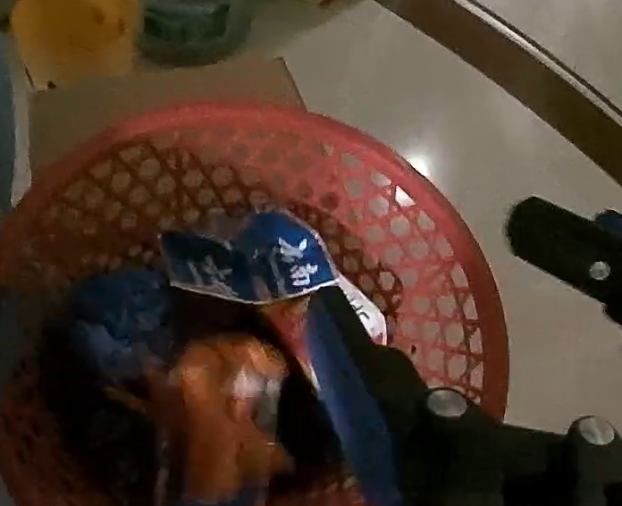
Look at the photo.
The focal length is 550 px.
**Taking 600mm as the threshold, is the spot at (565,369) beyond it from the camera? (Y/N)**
Y

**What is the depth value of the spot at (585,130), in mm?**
around 1244mm

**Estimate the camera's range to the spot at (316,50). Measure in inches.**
around 43.7in

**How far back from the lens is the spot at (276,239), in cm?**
around 30.3cm

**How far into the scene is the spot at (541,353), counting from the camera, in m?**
around 0.936m

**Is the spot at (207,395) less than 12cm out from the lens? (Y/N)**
N

